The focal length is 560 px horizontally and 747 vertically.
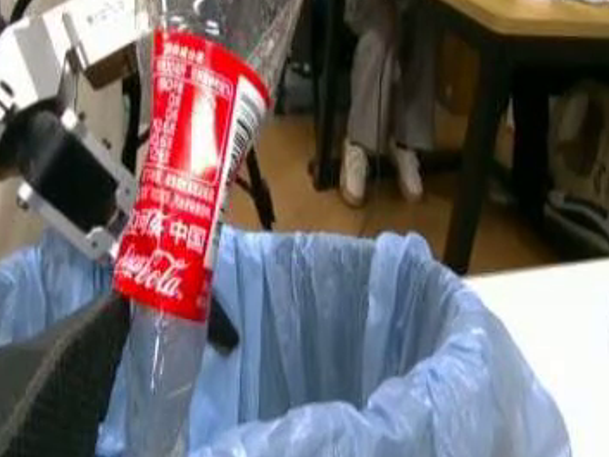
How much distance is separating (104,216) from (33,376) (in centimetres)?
20.5

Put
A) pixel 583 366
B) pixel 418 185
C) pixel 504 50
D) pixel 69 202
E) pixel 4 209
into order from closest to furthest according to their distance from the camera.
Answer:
pixel 69 202 < pixel 583 366 < pixel 4 209 < pixel 504 50 < pixel 418 185

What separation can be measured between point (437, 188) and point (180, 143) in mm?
2301

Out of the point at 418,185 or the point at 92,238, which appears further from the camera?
the point at 418,185

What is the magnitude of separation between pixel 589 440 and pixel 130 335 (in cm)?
28.3

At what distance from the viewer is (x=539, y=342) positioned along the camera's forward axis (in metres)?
0.366

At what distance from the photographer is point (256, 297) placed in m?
0.296

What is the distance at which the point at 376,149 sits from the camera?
7.170ft

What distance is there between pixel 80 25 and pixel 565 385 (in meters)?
0.312

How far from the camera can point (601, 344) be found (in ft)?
1.219

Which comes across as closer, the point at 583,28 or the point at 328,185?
the point at 583,28

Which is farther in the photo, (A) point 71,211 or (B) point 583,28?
(B) point 583,28

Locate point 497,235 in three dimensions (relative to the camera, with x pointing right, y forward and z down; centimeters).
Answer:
(73.0, 211.7, 2.1)

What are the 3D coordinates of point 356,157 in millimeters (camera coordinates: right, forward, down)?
(197, 2164, -198)

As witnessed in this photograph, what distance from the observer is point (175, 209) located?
129mm

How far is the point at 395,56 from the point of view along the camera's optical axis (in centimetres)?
210.3

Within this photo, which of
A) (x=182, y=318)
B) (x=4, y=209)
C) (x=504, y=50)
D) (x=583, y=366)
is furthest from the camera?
(x=504, y=50)

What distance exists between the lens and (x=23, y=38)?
273 mm

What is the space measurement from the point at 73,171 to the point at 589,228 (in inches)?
73.66

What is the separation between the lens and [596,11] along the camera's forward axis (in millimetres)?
1357

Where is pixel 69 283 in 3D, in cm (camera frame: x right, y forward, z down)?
(-11.5, 27.4, 2.0)

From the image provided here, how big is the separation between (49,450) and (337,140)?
2.212m

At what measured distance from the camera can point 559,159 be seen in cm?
203.4
